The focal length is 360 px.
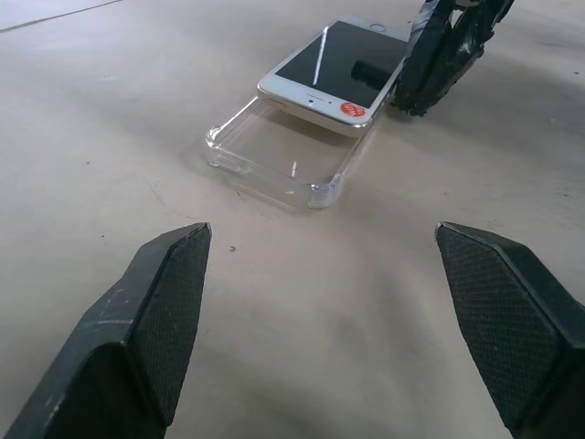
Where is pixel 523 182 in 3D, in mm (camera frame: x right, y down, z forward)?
(106, -18, 164)

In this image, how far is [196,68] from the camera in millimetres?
193

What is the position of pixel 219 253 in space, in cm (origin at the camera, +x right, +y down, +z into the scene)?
(-2.4, 1.1, 11.9)

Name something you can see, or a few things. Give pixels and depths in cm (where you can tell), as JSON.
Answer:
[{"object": "clear plastic phone case", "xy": [273, 155]}, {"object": "white smartphone", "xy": [333, 68], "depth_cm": 19.1}]

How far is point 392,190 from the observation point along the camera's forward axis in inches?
5.90

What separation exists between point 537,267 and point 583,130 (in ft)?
0.61

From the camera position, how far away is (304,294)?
0.366 feet

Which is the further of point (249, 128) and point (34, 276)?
point (249, 128)

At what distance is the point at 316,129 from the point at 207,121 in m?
0.05

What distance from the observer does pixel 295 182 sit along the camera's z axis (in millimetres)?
142

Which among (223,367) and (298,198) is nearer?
(223,367)

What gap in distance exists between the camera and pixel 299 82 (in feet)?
0.58

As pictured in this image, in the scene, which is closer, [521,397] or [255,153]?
[521,397]

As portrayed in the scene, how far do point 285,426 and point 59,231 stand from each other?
0.09 m

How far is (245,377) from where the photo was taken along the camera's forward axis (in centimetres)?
9.3

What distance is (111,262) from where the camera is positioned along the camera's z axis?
4.30 inches

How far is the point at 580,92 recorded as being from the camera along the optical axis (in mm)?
234

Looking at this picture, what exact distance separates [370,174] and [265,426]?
10.7 cm
